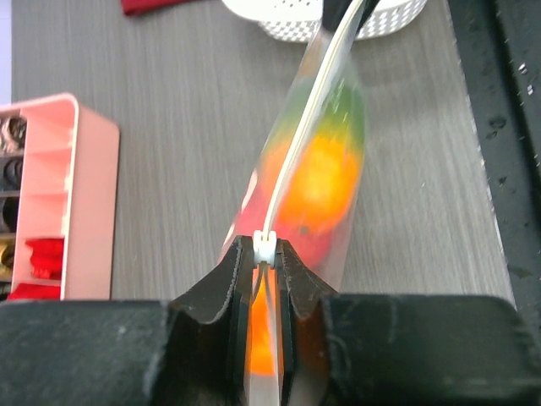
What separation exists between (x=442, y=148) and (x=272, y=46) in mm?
239

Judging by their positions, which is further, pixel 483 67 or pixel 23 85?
pixel 23 85

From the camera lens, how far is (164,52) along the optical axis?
1.576 feet

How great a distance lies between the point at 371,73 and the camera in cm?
37.2

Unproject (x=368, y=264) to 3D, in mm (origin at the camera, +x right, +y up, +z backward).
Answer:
(103, -63, -351)

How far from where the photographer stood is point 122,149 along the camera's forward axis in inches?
19.28

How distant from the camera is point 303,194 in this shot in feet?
0.593

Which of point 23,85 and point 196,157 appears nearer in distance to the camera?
point 196,157

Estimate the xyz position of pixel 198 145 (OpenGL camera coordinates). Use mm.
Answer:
(-97, 80, -443)

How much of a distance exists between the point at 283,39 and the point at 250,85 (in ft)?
0.221

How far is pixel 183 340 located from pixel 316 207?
146 millimetres

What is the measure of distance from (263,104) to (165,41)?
0.196m

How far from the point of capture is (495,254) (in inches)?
12.31

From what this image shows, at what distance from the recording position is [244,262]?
0.115m

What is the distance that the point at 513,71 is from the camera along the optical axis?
0.326m

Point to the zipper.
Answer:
[308,110]

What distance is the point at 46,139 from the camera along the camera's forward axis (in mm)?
488
